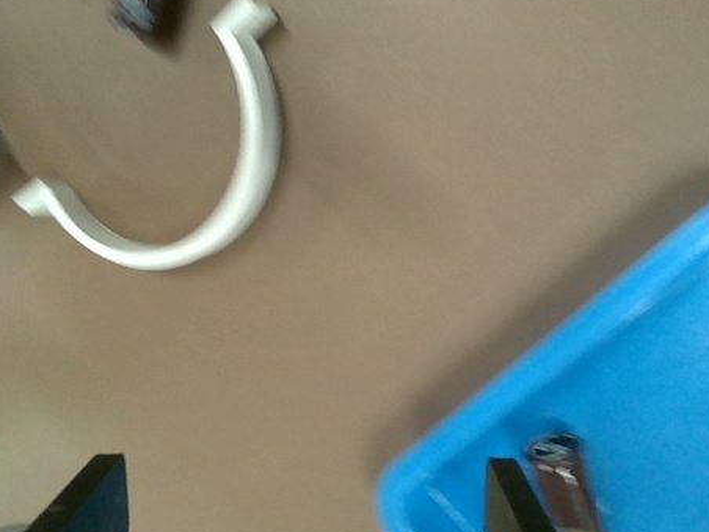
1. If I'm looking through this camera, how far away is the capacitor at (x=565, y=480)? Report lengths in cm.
29.2 cm
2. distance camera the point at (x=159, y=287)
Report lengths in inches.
15.0 in
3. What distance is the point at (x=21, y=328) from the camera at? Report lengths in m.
0.423 m
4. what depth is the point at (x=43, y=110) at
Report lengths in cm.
38.2 cm
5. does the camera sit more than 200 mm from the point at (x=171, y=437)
Yes
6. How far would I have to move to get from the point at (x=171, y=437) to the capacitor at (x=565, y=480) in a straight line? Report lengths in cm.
24.8 cm
